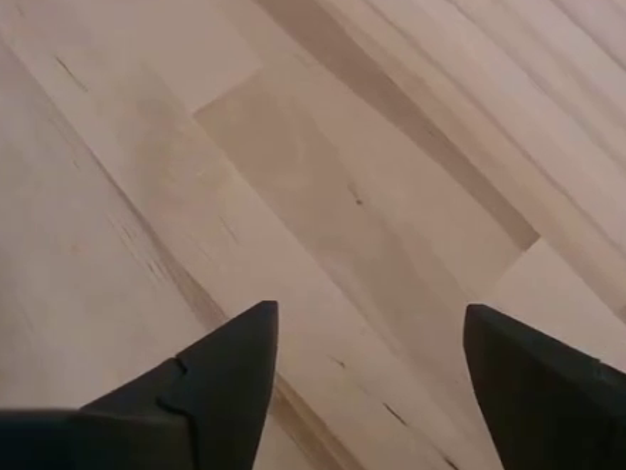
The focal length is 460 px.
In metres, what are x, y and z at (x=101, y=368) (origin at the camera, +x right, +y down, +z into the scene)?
(-0.085, 0.054, 0.189)

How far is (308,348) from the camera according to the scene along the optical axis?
19.6 centimetres

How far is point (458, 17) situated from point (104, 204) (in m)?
0.212

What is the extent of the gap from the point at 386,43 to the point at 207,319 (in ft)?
0.559

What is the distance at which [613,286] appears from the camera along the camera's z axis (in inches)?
8.35

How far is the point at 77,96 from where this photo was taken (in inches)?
8.90

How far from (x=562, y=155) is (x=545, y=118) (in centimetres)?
2.2

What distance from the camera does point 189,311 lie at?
198mm

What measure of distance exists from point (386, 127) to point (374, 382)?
12.3 cm

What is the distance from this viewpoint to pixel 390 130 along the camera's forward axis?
0.231 metres

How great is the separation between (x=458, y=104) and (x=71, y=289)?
204 mm

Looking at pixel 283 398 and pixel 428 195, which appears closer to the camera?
pixel 283 398

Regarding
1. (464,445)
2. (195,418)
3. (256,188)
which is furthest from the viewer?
(256,188)

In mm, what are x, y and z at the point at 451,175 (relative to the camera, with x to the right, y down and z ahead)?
(69, -29, 225)

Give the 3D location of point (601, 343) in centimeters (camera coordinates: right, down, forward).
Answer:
(13.3, 5.0, 20.3)

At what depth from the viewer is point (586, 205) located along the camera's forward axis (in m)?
0.225

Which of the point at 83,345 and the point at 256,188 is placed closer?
the point at 83,345

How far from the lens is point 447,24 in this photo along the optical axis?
254 mm

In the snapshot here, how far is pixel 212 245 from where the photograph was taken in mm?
208

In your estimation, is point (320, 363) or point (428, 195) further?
point (428, 195)

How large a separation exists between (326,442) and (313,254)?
7.9cm

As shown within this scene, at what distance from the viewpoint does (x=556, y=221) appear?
221 millimetres

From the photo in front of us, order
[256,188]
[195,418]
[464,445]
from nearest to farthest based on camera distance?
[195,418] < [464,445] < [256,188]
